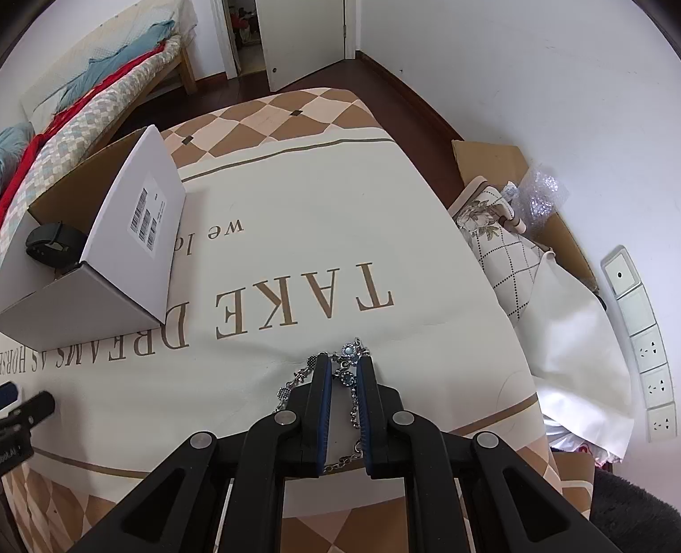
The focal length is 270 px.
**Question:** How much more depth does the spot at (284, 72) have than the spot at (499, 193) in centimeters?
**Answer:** 73 cm

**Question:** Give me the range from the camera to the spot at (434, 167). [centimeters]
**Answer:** 90 cm

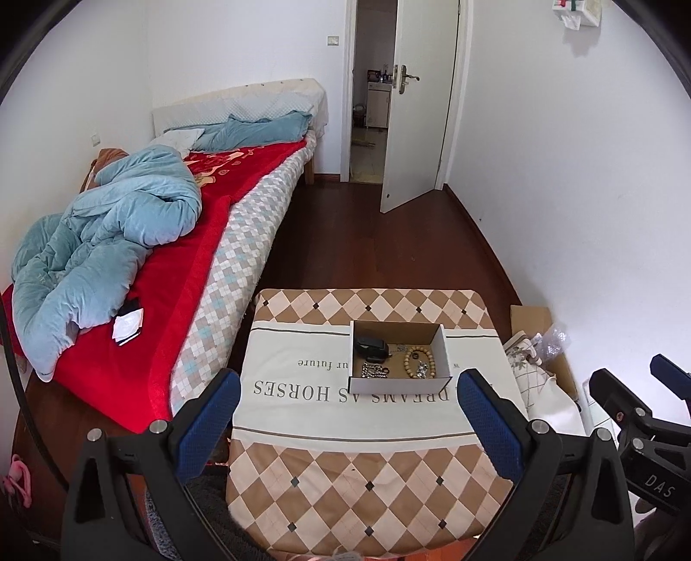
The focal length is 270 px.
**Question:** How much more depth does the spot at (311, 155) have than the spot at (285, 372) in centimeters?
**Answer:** 109 cm

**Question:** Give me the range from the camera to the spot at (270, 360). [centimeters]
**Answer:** 51 cm

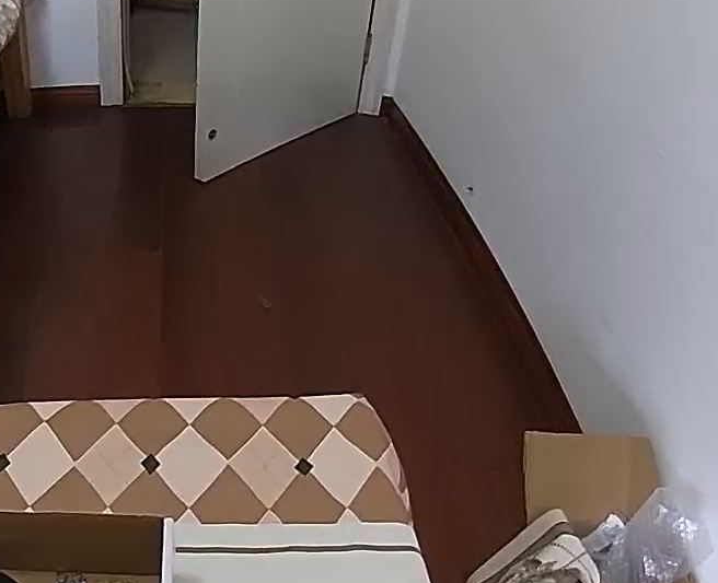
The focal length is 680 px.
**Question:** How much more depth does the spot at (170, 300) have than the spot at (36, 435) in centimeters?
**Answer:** 87 cm

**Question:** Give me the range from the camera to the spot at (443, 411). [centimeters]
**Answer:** 126 cm

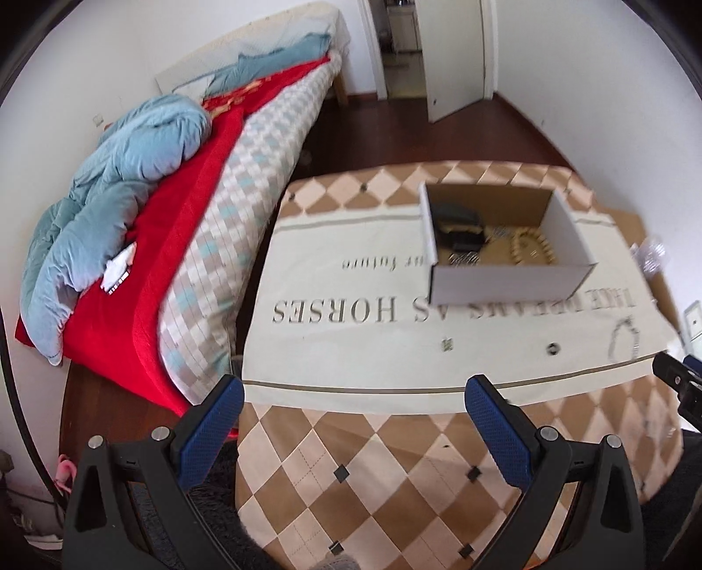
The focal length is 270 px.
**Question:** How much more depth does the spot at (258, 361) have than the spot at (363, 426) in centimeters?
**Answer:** 6 cm

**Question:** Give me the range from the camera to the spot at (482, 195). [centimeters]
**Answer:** 28 cm

